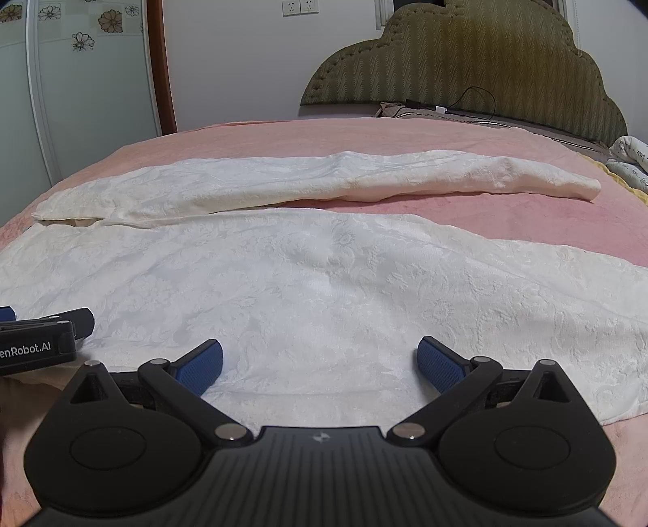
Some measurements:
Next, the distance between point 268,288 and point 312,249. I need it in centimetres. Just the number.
4.4
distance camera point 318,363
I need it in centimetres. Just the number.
13.6
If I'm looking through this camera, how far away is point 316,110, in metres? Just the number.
1.347
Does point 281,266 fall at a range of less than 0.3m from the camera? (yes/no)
Yes
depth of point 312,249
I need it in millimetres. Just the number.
203
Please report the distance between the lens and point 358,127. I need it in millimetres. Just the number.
583
